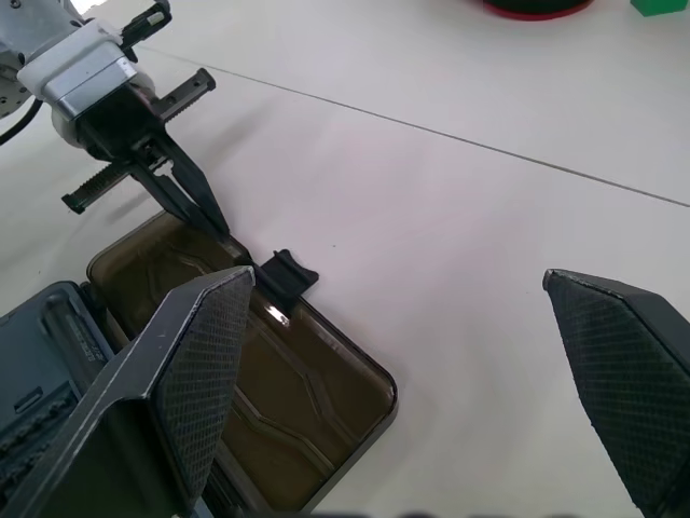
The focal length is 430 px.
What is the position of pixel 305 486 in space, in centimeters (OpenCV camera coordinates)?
(-1.5, 10.0, 18.5)

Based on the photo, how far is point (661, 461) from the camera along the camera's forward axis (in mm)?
64

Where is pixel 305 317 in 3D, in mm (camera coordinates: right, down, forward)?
(-19, 33, 238)

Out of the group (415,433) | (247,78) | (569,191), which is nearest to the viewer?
(415,433)

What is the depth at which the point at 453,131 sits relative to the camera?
1.051ft

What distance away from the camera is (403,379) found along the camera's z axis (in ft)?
0.692

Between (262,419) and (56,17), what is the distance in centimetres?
22.6

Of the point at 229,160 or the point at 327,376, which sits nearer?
the point at 327,376

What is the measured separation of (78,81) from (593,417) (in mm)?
250

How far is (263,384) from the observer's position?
0.712 feet

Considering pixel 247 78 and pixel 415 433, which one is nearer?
pixel 415 433

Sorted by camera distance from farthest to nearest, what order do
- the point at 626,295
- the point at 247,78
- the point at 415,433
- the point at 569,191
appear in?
the point at 247,78, the point at 569,191, the point at 415,433, the point at 626,295

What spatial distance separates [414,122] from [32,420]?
0.311 metres

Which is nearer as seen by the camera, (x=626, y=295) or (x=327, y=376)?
(x=626, y=295)

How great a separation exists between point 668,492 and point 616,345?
2.3 centimetres

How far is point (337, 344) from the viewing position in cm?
22.5

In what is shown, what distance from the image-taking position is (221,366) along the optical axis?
0.081 meters

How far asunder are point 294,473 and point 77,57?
0.225m

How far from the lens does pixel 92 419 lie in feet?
0.179

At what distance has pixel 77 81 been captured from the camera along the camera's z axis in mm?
209

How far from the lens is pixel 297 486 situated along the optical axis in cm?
18.6

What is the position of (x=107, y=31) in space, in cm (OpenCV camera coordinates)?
(-11.8, -11.6, 21.4)

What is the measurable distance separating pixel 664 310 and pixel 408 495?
0.472ft
